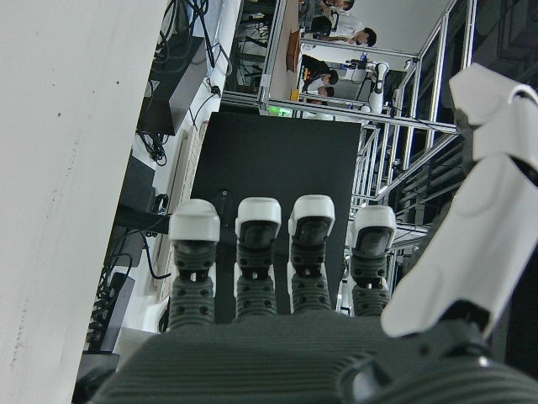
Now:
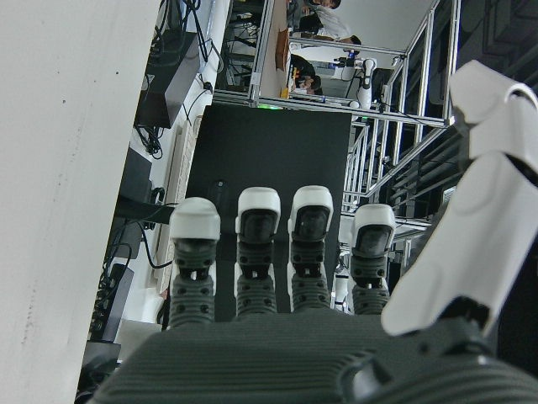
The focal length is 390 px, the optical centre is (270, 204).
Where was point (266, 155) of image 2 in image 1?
[271, 164]
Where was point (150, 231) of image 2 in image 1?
[152, 238]
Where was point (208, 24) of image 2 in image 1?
[216, 28]
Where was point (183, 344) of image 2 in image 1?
on the gripper
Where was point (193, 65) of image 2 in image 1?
[200, 70]
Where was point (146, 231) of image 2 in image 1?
[148, 238]
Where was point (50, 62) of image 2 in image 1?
[45, 75]
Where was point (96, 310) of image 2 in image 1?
[94, 320]
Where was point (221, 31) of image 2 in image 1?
[230, 34]
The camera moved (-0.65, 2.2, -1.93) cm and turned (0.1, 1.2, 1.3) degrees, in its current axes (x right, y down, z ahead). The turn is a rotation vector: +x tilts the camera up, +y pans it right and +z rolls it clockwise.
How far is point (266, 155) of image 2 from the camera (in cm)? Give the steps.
Match in image 1: (271, 164)
Lens distortion: small
Corrected for the turn = (271, 164) rotated by (-0.1, -1.2, -1.3) degrees = (262, 165)
Disparity in y = 165 − 155 = 10 px
Pixels from centre = 165 − 204 = -39 px
Depth = (focal length × move down − pixels from centre × move ahead) ÷ disparity = (390 × 2.2 − (-39) × (-1.93)) ÷ 10 = (858 − 75.27) ÷ 10 = 782.73 ÷ 10 = 78.3 cm
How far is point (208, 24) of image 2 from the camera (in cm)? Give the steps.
Match in image 1: (216, 28)
Lens distortion: small
Corrected for the turn = (216, 28) rotated by (-0.1, -1.2, -1.3) degrees = (204, 30)
Disparity in y = 30 − 24 = 6 px, too small to triangulate
Depth ≈ 97.7 cm
